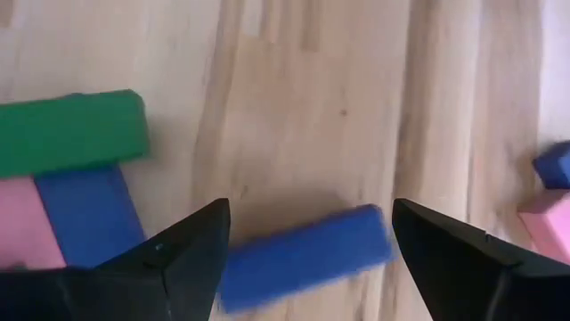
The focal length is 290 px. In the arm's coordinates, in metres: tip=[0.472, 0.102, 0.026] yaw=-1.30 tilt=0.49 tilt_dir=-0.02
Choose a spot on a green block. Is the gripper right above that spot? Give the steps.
Green block: at (77, 130)
Spot straight below the gripper: (304, 206)
Error right in the picture: about -0.085 m
Error up in the picture: about 0.027 m
Picture right, in the arm's axes = (cos(yaw), sin(yaw)) = (cos(-1.30), sin(-1.30)) = (0.267, -0.964)
Picture up, in the arm's axes = (-sin(yaw), cos(yaw)) = (0.964, 0.267)
Move = error right * picture right + error up * picture up = -0.085 * (0.267, -0.964) + 0.027 * (0.964, 0.267) = (0.003, 0.089) m
Goal = tip + move = (0.472, 0.102) + (0.003, 0.089) = (0.475, 0.191) m
Length of the move = sqrt(0.003^2 + 0.089^2) = 0.089 m
Lined up (within 0.02 m)? 0.089 >= 0.02, so no
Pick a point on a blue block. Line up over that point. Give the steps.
Blue block: at (333, 249)
Spot straight below the gripper: (304, 206)
Error right in the picture: about 0.008 m
Error up in the picture: about -0.017 m
Picture right, in the arm's axes = (cos(yaw), sin(yaw)) = (cos(-1.30), sin(-1.30)) = (0.267, -0.964)
Picture up, in the arm's axes = (-sin(yaw), cos(yaw)) = (0.964, 0.267)
Move = error right * picture right + error up * picture up = 0.008 * (0.267, -0.964) + (-0.017) * (0.964, 0.267) = (-0.014, -0.012) m
Goal = tip + move = (0.472, 0.102) + (-0.014, -0.012) = (0.458, 0.090) m
Length of the move = sqrt((-0.014)^2 + (-0.012)^2) = 0.018 m
Lined up before moving (within 0.02 m)? 0.018 < 0.02, so yes
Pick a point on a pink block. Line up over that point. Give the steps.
Pink block: at (545, 215)
Spot straight below the gripper: (304, 206)
Error right in the picture: about 0.122 m
Error up in the picture: about -0.005 m
Picture right, in the arm's axes = (cos(yaw), sin(yaw)) = (cos(-1.30), sin(-1.30)) = (0.267, -0.964)
Picture up, in the arm's axes = (-sin(yaw), cos(yaw)) = (0.964, 0.267)
Move = error right * picture right + error up * picture up = 0.122 * (0.267, -0.964) + (-0.005) * (0.964, 0.267) = (0.028, -0.119) m
Goal = tip + move = (0.472, 0.102) + (0.028, -0.119) = (0.500, -0.017) m
Length of the move = sqrt(0.028^2 + (-0.119)^2) = 0.122 m
Lined up before moving (within 0.02 m)? 0.122 >= 0.02, so no
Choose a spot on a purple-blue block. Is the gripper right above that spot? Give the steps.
Purple-blue block: at (550, 164)
Spot straight below the gripper: (304, 206)
Error right in the picture: about 0.135 m
Error up in the picture: about 0.023 m
Picture right, in the arm's axes = (cos(yaw), sin(yaw)) = (cos(-1.30), sin(-1.30)) = (0.267, -0.964)
Picture up, in the arm's axes = (-sin(yaw), cos(yaw)) = (0.964, 0.267)
Move = error right * picture right + error up * picture up = 0.135 * (0.267, -0.964) + 0.023 * (0.964, 0.267) = (0.058, -0.124) m
Goal = tip + move = (0.472, 0.102) + (0.058, -0.124) = (0.530, -0.022) m
Length of the move = sqrt(0.058^2 + (-0.124)^2) = 0.137 m
Lined up (within 0.02 m)? 0.137 >= 0.02, so no
